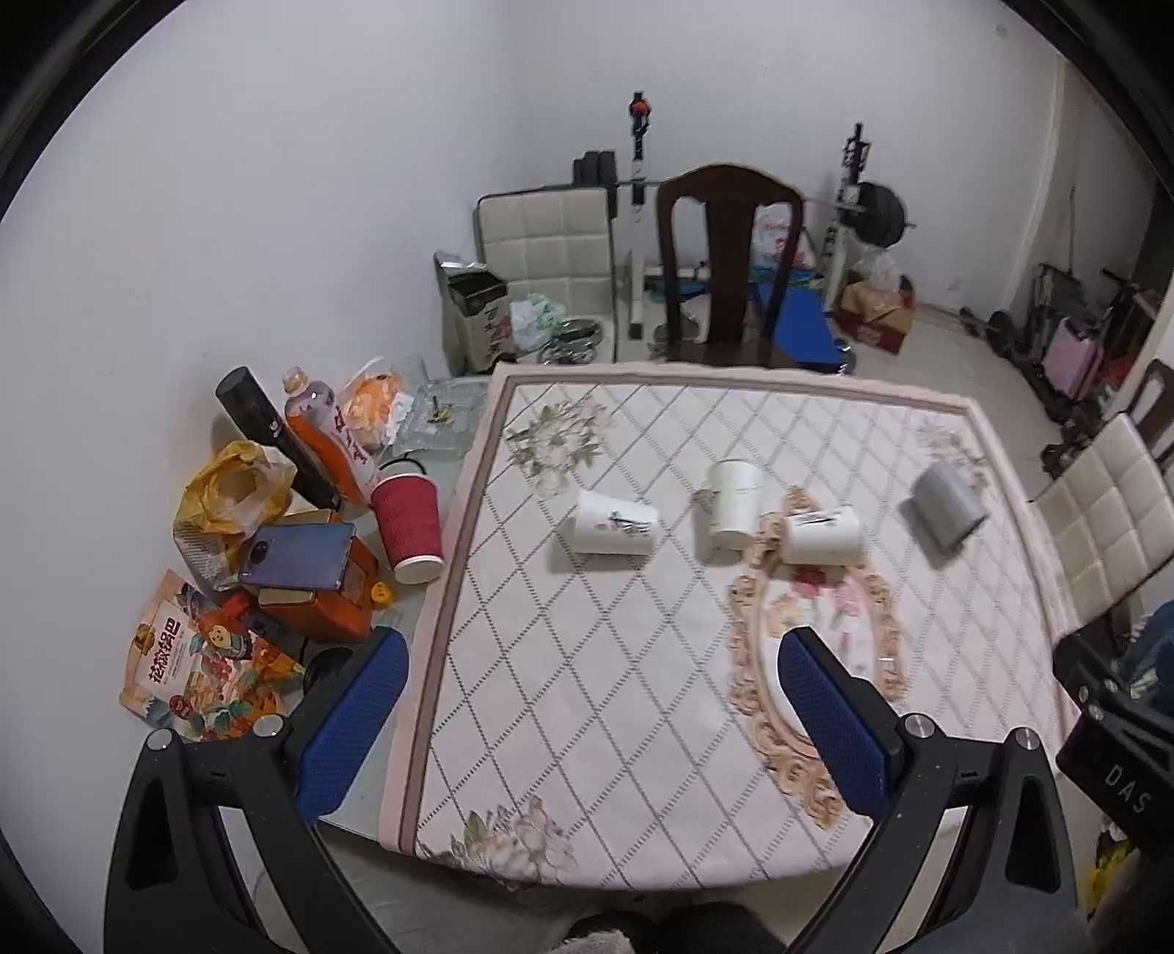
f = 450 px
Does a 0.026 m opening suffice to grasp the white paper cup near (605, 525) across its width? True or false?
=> false
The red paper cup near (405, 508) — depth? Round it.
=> 0.49 m
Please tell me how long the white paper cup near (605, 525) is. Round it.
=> 0.10 m
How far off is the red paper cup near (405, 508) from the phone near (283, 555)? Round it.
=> 0.16 m
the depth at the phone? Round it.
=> 0.40 m
